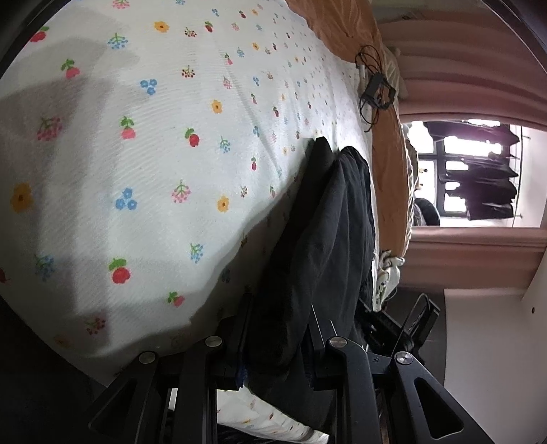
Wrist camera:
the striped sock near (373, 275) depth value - No striped sock visible.
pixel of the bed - (137, 143)
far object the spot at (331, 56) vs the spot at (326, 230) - The spot at (331, 56).
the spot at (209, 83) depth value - 3.3 in.
